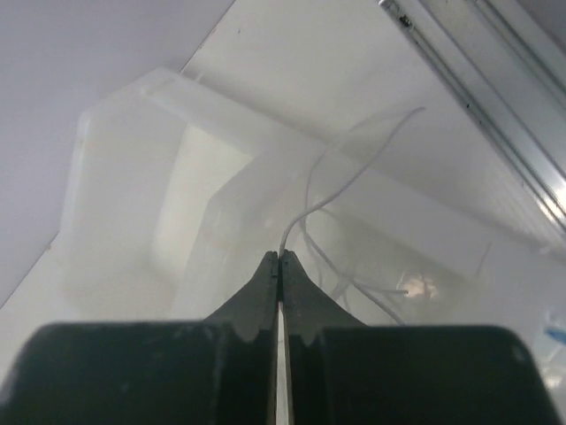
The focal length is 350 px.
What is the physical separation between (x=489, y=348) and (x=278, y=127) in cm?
18.3

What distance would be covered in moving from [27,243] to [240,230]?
305 mm

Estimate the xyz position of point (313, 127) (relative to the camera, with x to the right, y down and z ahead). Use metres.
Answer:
(0.018, -0.056, 0.216)

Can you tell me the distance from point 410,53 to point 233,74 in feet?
0.381

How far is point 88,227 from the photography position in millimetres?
240

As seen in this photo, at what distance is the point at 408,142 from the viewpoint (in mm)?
191

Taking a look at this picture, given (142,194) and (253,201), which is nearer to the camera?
(253,201)

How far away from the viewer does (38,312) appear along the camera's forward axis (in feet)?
1.366

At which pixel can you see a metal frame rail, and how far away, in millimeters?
(478, 97), 184 millimeters

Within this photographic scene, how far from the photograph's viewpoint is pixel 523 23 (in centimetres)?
17.3

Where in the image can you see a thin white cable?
[341, 191]

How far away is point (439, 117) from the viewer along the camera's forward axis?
184mm

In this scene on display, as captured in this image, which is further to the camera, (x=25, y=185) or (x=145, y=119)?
(x=25, y=185)

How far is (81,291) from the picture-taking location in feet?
0.825

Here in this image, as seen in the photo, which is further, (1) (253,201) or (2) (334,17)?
(2) (334,17)

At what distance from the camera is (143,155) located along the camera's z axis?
248 mm

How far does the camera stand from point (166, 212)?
0.286m

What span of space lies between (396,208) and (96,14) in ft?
0.627

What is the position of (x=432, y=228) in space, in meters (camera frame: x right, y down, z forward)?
(0.071, 0.006, 0.165)
